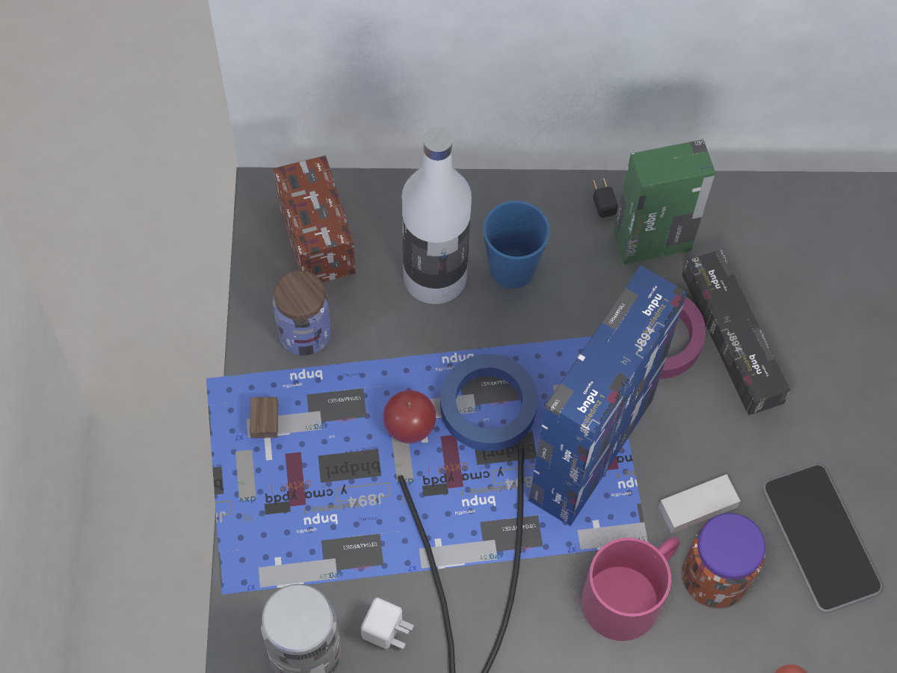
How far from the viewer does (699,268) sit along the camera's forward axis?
1.96 meters

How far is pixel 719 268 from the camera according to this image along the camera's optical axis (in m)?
1.96

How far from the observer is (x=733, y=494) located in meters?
1.85

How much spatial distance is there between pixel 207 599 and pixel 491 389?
0.92m

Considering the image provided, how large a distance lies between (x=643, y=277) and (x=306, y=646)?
0.50 metres

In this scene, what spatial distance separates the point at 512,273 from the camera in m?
1.94

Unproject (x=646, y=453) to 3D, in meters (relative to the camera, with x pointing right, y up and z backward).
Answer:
(0.225, -0.133, -1.895)

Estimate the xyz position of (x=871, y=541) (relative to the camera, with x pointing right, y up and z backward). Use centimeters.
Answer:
(46.9, -22.8, -185.4)

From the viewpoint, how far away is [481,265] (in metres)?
2.00

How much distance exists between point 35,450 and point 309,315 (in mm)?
707

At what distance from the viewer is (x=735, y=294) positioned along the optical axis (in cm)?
194.1

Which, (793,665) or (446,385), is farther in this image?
(446,385)

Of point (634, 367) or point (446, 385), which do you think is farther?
point (446, 385)

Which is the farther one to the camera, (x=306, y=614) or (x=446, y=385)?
(x=446, y=385)

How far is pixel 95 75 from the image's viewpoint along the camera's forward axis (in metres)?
3.08

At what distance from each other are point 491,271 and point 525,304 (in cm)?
5.6

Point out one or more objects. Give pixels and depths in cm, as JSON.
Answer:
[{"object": "jar", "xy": [723, 560], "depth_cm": 172.6}]

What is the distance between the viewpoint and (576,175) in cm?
205.2
